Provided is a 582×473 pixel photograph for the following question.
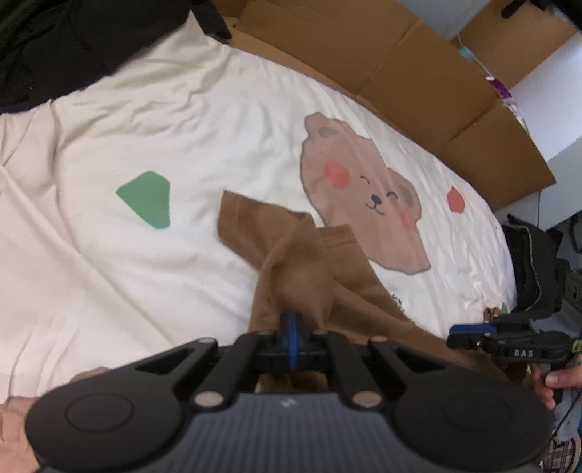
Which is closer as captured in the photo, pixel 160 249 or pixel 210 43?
pixel 160 249

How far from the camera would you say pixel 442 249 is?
35.3 cm

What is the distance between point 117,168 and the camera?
194 mm

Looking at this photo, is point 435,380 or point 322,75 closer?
point 435,380

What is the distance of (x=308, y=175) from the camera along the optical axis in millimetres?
285

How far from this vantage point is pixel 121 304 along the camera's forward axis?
6.29 inches

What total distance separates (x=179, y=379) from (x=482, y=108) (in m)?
0.618

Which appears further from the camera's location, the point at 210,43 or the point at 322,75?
the point at 322,75

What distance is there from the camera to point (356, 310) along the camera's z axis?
222mm

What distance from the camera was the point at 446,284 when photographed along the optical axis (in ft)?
1.066

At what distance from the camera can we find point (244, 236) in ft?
0.690

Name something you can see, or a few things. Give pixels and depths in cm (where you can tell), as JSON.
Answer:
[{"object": "crumpled brown garment", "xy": [298, 262]}, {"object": "cream bear-print sheet", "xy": [152, 116], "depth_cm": 22.4}]

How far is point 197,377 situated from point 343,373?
0.044m

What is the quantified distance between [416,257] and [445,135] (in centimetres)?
34.5

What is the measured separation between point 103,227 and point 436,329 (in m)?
0.359

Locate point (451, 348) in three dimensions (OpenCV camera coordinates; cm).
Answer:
(19.4, 11.5, 26.5)

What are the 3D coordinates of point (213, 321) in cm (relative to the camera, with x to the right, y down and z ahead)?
(-5.5, 5.0, 18.6)

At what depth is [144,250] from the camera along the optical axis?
0.183 meters
